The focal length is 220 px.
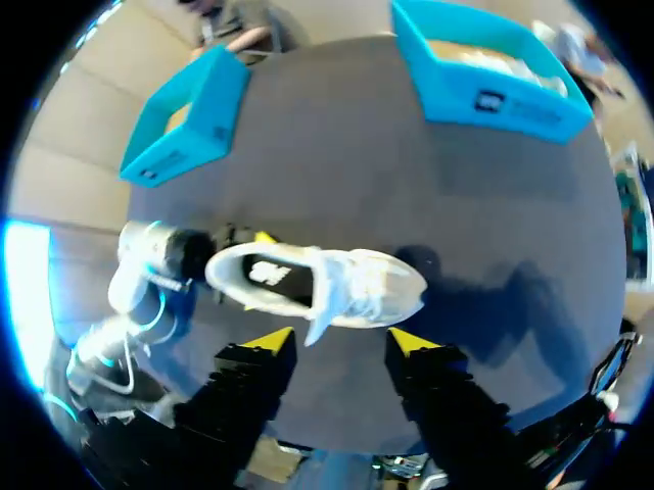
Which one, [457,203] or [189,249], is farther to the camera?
[457,203]

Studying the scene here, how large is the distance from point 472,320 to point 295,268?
0.28 m

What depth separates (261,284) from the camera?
1.015ft

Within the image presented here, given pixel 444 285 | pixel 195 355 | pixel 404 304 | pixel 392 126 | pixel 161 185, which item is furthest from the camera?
pixel 161 185

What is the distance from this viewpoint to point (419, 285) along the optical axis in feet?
0.81

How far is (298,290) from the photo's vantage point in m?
0.30

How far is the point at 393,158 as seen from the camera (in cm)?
31.8

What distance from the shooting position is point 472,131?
29.1 cm

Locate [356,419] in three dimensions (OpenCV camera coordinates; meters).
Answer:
(0.027, 0.307, 0.304)

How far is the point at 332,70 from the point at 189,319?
651mm

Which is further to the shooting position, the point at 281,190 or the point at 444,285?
the point at 281,190

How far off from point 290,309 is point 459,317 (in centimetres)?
24.8

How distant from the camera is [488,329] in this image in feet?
0.89

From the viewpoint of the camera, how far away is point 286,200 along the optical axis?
1.153ft

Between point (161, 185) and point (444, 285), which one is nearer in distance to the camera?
point (444, 285)

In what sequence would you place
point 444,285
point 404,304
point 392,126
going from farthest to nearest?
point 392,126, point 444,285, point 404,304

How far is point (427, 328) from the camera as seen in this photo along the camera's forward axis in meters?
0.29

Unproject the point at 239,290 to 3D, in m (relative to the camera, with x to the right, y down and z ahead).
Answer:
(-0.140, 0.054, 0.270)

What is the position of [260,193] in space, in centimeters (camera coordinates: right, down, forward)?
(-14.9, -10.5, 36.4)

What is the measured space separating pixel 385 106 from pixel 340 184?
179 mm

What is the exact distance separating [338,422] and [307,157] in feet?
1.60

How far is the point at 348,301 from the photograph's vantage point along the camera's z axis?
0.23 meters

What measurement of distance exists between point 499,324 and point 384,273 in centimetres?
23.0
